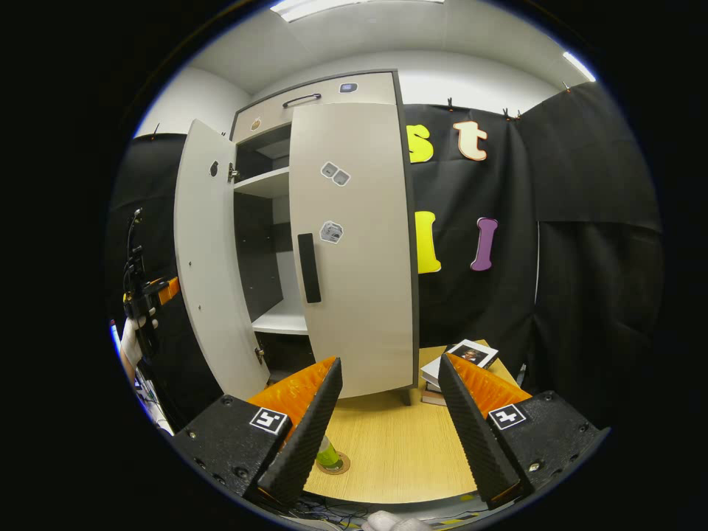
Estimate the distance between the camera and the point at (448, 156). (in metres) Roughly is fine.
0.88 metres
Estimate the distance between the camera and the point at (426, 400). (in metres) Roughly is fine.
0.54 metres
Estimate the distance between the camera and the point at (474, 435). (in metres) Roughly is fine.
0.05 metres
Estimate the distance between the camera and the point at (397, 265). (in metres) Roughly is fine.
0.45 metres
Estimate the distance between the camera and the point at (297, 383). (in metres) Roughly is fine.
0.11 metres
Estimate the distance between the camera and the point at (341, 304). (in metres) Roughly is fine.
0.47 metres
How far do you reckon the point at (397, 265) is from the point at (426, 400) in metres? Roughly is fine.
0.49 metres
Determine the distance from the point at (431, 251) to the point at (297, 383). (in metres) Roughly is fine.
0.95 metres
